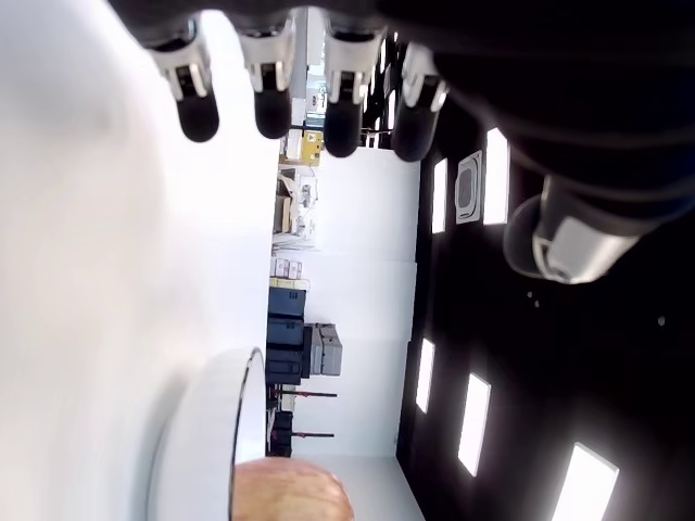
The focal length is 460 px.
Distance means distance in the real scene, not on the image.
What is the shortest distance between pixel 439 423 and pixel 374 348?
0.92 meters

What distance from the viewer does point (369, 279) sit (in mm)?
3929

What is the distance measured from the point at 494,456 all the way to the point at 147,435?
288.6 cm

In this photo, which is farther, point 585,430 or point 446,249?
point 446,249

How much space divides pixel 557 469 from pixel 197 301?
2.37 m

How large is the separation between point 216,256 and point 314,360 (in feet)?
11.56

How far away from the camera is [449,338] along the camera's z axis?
136.95 inches

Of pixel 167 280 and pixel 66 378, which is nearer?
pixel 66 378

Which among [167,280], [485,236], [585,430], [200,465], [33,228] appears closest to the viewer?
[33,228]

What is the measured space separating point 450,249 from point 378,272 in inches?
25.98

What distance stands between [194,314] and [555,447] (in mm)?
2374

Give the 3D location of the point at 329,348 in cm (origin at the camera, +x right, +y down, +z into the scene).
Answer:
(-12.6, 70.1, 366.9)

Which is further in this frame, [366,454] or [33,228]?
[366,454]

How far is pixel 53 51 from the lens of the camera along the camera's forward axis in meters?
0.06

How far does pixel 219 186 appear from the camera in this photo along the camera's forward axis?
23.9 centimetres

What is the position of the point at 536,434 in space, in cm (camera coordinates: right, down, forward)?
(106.9, 95.9, 220.8)

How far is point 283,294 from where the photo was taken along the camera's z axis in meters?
3.70

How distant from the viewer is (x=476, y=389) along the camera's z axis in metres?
2.90

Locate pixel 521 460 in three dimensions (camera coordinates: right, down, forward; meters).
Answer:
(1.030, 1.156, 2.288)

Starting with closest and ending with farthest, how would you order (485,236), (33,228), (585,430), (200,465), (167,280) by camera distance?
(33,228)
(200,465)
(167,280)
(585,430)
(485,236)

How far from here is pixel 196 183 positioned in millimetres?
187

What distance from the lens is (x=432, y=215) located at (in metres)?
3.86

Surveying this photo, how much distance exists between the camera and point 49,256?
0.07 meters
